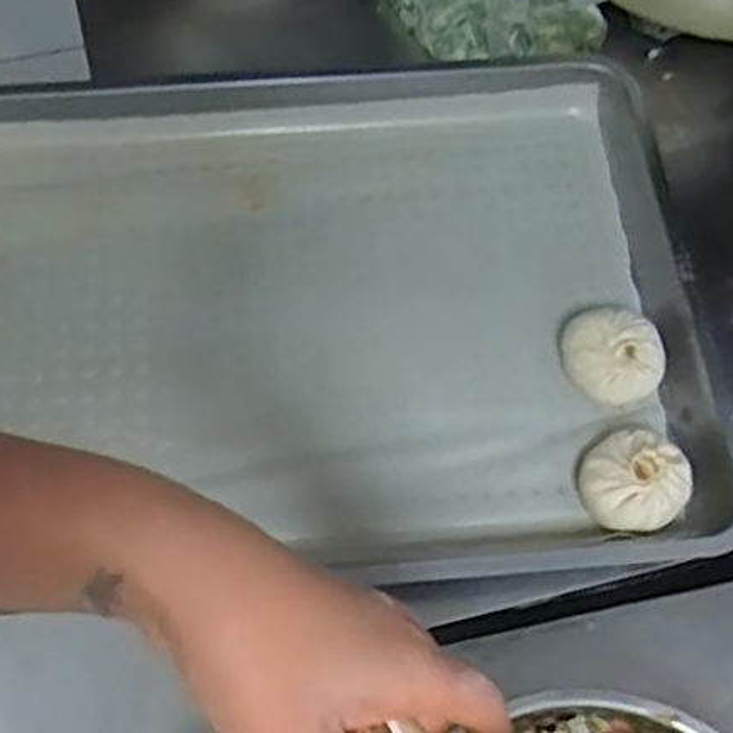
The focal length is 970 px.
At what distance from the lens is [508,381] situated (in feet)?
2.257

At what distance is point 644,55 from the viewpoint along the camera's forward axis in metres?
0.833

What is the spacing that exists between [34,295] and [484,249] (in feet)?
1.102

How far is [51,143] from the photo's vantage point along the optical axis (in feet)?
2.379

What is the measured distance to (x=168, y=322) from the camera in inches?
26.77

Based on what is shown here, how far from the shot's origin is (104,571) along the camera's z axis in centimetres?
29.6

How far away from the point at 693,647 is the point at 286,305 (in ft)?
1.153

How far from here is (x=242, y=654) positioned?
28.8cm

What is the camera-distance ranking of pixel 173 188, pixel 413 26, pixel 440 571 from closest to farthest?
1. pixel 440 571
2. pixel 173 188
3. pixel 413 26

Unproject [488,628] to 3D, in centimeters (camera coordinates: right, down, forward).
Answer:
(7.6, 16.6, 61.8)

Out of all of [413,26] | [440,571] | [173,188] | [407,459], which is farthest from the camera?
[413,26]

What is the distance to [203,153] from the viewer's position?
0.741 meters

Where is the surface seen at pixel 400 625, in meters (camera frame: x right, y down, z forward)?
(0.011, 0.085, 0.320)

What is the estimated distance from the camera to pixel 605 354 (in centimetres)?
65.9

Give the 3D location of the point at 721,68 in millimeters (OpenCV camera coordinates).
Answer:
(295, -248, 822)

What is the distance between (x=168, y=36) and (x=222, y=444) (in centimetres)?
43.2

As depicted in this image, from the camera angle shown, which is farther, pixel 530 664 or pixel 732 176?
pixel 732 176

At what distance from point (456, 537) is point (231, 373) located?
18.9 cm

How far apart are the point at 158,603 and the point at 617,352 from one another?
0.440m

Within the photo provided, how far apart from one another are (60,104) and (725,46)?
0.537m

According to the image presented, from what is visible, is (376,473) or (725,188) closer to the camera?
(376,473)

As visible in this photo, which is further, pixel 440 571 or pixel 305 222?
pixel 305 222

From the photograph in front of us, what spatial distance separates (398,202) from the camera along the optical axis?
754 millimetres
